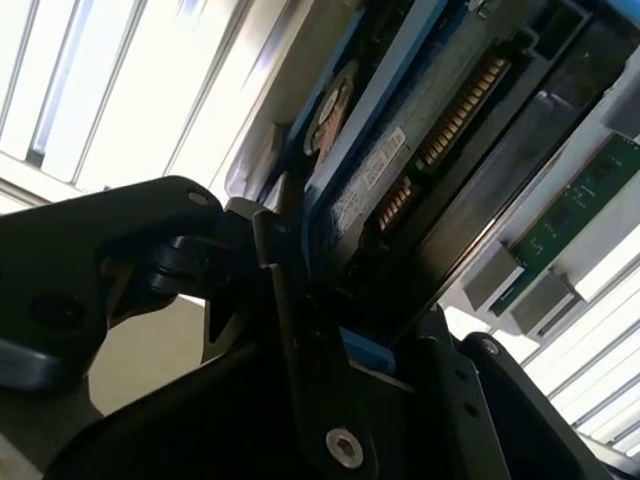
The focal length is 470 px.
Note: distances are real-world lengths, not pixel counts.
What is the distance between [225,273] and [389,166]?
0.150ft

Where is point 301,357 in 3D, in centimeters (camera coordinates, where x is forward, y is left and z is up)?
(7.9, 0.3, -2.0)

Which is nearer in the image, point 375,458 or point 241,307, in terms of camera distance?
point 375,458

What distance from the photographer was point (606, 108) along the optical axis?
0.220 m

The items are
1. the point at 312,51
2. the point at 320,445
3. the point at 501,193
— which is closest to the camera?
the point at 320,445

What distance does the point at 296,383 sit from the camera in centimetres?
7.3

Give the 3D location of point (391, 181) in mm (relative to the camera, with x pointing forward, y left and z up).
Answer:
(107, -16, 13)

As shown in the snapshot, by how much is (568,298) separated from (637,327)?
91 mm

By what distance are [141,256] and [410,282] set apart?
58mm

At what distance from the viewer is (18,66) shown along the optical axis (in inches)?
8.47

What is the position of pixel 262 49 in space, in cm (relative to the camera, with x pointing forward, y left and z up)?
(21.2, 2.6, 8.6)

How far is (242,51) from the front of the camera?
0.212 metres

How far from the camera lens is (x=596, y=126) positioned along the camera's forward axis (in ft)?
0.735

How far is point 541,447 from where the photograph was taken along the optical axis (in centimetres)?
9.5

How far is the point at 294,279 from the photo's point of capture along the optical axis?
3.93 inches

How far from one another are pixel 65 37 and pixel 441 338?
0.208 meters

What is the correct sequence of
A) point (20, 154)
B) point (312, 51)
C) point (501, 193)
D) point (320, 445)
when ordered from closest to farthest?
point (320, 445) → point (501, 193) → point (312, 51) → point (20, 154)

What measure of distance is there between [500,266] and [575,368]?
0.416 ft

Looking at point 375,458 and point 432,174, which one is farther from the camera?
point 432,174

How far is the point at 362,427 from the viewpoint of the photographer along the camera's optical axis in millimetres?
71

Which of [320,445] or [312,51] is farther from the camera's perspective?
[312,51]

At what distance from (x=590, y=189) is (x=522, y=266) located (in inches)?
1.89

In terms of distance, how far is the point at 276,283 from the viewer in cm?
9.6
